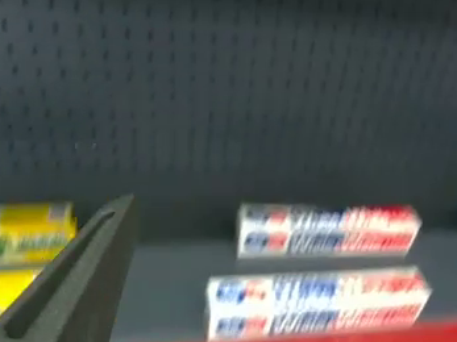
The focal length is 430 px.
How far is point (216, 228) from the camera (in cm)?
52.3
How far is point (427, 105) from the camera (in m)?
0.638
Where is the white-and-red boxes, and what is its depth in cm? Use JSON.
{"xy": [318, 303], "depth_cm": 38.6}
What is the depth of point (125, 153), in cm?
56.4
